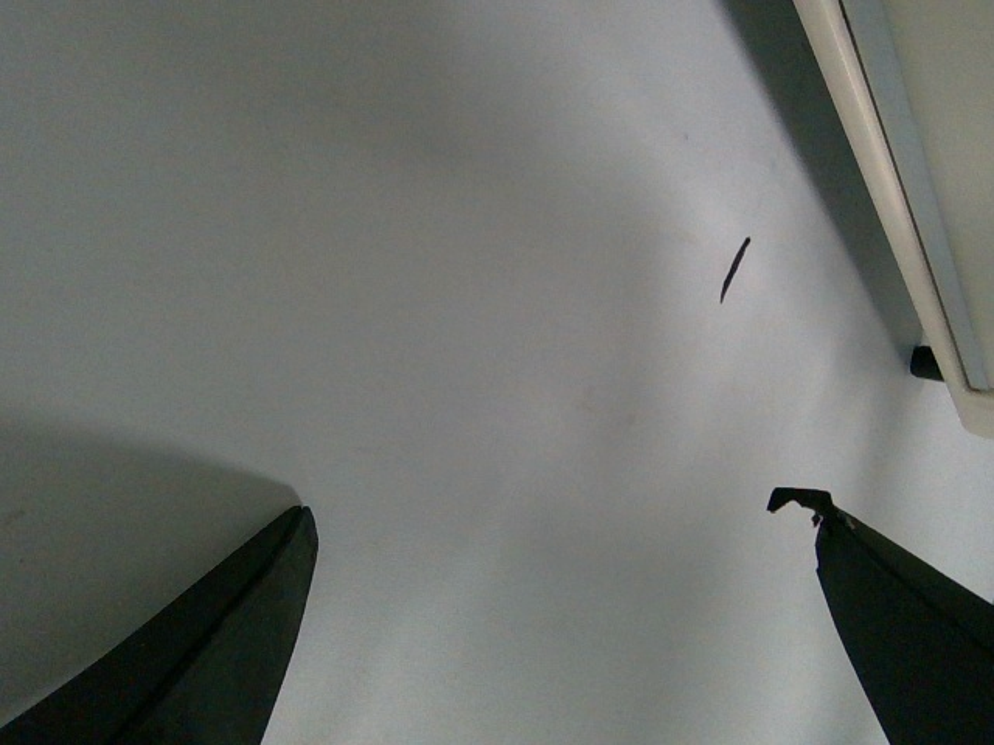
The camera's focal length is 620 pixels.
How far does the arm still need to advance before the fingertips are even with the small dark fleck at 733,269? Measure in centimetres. 9.5
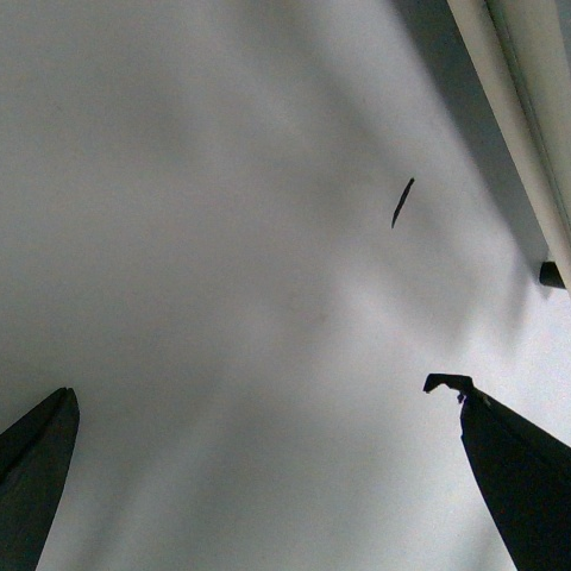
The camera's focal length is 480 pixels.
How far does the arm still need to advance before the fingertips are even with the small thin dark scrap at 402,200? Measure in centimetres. 9.7
